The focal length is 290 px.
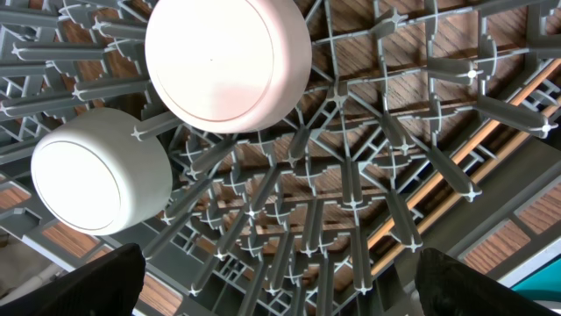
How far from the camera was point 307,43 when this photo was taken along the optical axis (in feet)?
0.650

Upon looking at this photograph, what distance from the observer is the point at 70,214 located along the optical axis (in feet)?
0.798

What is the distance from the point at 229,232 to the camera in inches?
11.20

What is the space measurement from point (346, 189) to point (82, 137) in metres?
0.214

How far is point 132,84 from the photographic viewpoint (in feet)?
0.832

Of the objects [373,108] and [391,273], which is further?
[391,273]

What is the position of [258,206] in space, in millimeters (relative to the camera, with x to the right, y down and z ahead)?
(-20, 40, 242)

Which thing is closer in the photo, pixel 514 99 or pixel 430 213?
pixel 514 99

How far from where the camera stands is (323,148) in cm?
27.0

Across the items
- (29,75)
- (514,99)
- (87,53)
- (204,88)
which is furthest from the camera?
(29,75)

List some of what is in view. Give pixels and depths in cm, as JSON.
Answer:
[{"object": "rack", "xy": [351, 176], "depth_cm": 24.2}]

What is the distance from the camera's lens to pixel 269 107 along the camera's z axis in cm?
18.4

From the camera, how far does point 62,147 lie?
0.222m

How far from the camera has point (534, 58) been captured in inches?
8.30

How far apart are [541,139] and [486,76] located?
6.8cm

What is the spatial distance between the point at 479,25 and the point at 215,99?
0.204 m

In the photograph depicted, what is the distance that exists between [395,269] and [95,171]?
0.919ft

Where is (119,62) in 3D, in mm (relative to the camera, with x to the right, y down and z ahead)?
(-160, -95, 279)
